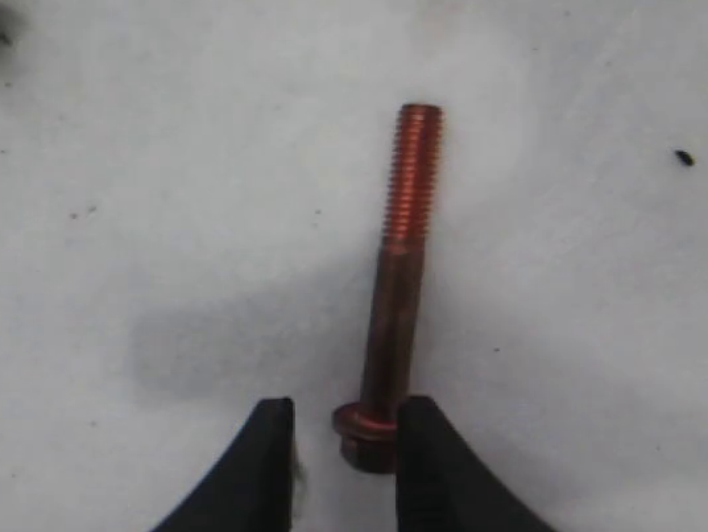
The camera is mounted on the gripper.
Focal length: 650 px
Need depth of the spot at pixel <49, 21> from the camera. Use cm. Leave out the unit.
12.2
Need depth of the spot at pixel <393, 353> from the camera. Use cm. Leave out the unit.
12.6
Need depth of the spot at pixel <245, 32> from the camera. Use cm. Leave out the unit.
12.6
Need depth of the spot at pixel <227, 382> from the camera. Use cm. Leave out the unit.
14.4
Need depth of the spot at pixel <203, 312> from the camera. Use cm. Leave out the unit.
13.9
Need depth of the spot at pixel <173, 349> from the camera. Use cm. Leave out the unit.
14.1
